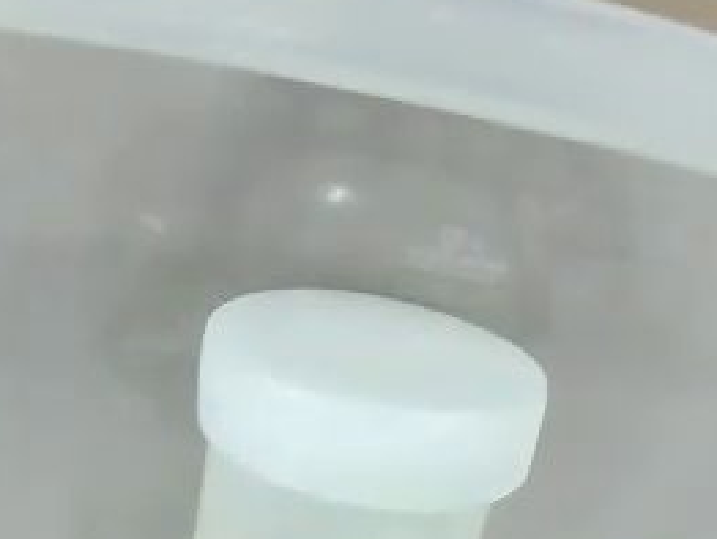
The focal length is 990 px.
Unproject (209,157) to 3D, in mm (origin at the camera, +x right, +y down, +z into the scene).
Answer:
(-25, -19, 166)

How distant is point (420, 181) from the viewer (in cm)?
16.8

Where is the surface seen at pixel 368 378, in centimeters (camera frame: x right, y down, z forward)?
(0.1, 1.5, 13.3)

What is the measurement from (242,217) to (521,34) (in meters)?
0.10

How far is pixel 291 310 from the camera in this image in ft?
0.51

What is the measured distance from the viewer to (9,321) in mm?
181

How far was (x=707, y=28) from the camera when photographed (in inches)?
6.09

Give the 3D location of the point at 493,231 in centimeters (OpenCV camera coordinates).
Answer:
(2.3, -0.7, 17.1)

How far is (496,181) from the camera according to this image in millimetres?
167

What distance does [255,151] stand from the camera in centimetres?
16.6

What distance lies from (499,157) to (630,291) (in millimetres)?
35

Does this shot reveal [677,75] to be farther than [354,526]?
No

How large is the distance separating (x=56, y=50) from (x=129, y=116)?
1.7 centimetres

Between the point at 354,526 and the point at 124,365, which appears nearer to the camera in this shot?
the point at 354,526

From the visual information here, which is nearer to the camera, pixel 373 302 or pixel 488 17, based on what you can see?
pixel 488 17

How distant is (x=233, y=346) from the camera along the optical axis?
0.14 metres

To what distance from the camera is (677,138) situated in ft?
0.28

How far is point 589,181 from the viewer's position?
167 mm

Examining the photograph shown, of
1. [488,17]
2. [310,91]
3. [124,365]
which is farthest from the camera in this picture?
[124,365]

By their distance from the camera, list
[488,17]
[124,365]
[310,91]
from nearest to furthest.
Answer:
[488,17], [310,91], [124,365]

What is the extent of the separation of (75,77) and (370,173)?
0.171 ft

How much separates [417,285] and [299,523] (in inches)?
2.19

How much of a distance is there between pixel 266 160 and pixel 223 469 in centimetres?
5.5
